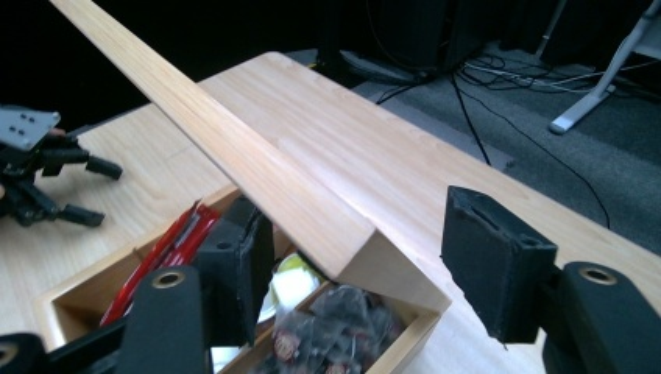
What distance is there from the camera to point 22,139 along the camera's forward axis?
1.179 ft

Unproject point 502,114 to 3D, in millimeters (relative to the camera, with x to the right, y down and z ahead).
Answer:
(816, -342, 1594)

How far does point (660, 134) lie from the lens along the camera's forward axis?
4.809 feet

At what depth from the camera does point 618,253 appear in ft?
1.198

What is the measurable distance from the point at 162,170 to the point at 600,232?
1.809 ft

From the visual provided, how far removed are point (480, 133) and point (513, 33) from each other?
0.865 metres

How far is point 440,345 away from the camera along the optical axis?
308mm

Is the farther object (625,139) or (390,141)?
(625,139)

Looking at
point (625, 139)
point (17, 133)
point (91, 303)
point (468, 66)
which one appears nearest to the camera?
point (91, 303)

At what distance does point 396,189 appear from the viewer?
1.424ft

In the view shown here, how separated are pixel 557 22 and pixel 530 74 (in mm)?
260

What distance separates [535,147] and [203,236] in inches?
59.77

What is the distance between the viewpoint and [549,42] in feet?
5.880

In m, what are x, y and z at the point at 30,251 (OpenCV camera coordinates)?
(-0.344, 0.074, 0.386)

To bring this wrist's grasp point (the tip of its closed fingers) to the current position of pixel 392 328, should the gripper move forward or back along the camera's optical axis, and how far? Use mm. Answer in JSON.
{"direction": "forward", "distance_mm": 159}

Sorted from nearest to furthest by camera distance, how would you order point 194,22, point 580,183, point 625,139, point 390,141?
point 390,141, point 194,22, point 580,183, point 625,139

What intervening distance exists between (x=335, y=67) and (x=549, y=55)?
1172 mm

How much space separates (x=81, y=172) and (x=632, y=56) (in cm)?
218.3

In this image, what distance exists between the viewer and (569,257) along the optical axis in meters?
0.363

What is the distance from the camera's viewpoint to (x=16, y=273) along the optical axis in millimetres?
369

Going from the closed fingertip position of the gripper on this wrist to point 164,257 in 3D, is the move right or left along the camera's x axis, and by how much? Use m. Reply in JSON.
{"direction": "left", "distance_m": 0.156}

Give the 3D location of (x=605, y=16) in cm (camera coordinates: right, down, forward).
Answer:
(133.8, -82.8, 163.5)

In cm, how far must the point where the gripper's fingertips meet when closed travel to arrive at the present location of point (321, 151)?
37.7

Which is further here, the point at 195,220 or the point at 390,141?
the point at 390,141

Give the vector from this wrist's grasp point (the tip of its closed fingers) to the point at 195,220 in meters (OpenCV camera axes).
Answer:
(-0.132, 0.024, 0.199)

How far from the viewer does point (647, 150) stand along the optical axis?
140.6cm

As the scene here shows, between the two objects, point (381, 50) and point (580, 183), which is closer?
point (580, 183)
